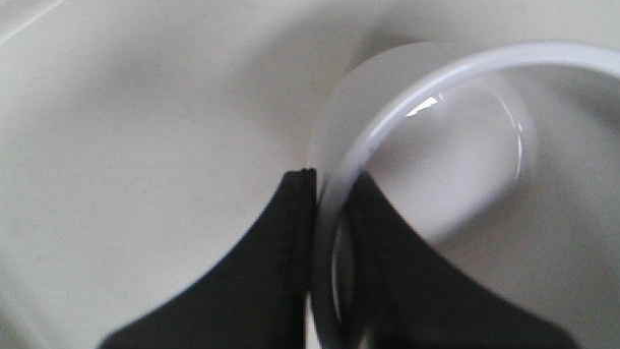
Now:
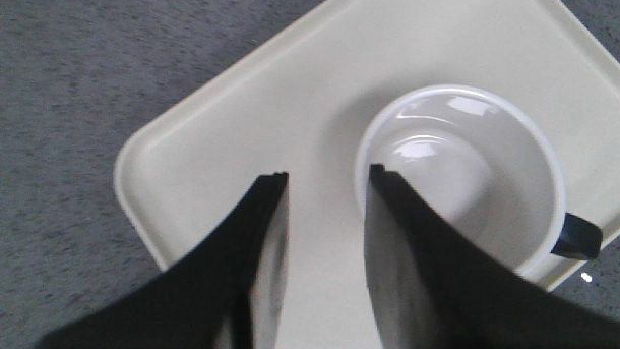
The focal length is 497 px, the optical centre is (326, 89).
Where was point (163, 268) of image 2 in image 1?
out of view
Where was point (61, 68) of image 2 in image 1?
out of view
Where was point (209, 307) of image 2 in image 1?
on the gripper
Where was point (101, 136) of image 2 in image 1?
out of view
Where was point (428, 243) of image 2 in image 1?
on the gripper
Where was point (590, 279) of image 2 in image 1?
hidden
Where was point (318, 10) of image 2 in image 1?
out of view
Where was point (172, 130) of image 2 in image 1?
out of view
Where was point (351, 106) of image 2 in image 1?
[285, 25]
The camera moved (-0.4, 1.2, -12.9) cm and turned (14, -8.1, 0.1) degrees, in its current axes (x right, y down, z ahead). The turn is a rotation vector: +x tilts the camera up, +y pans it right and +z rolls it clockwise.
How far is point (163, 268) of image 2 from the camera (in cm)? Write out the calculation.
In image 1: out of view, so can't triangulate
Estimated depth ~ 29.6 cm
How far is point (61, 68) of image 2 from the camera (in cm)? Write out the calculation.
In image 1: out of view, so can't triangulate
Estimated depth ~ 34.6 cm
